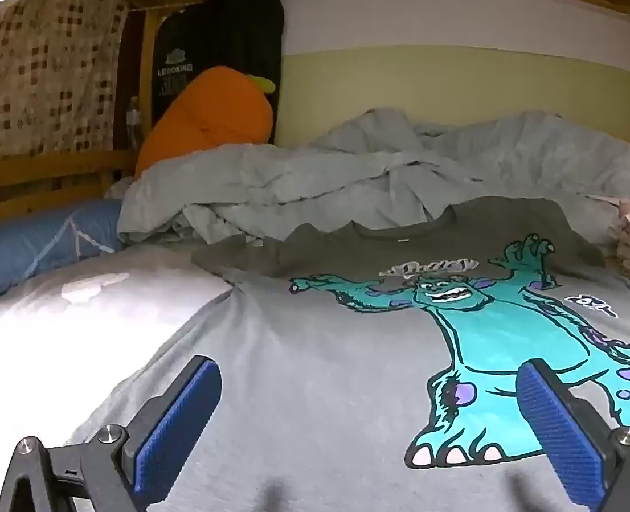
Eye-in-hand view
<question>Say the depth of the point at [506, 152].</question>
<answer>about 77.5 centimeters</answer>
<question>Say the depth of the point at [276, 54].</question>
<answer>about 107.5 centimeters</answer>
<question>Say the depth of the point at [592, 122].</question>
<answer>about 89.1 centimeters</answer>
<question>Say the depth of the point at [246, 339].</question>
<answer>about 29.4 centimeters</answer>
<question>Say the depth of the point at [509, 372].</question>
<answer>about 21.0 centimeters</answer>
